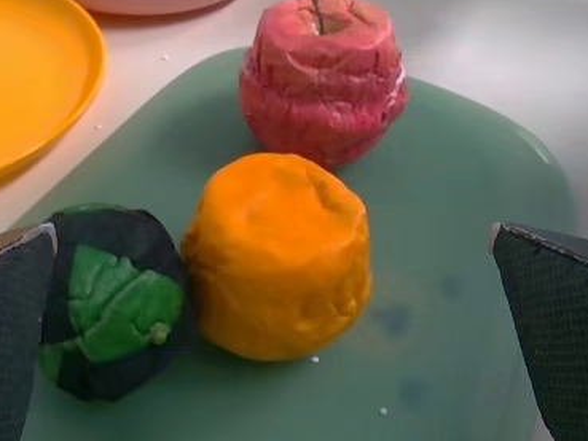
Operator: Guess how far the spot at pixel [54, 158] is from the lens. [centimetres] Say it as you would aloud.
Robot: Twenty-eight centimetres
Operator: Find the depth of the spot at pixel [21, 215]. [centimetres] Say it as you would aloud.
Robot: Twenty-six centimetres
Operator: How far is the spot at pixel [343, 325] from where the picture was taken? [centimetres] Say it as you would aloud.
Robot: Twenty-one centimetres
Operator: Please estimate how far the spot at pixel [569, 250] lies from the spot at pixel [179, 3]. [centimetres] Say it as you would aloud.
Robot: Thirty-three centimetres
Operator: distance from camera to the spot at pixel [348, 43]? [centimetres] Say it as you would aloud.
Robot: Twenty-five centimetres
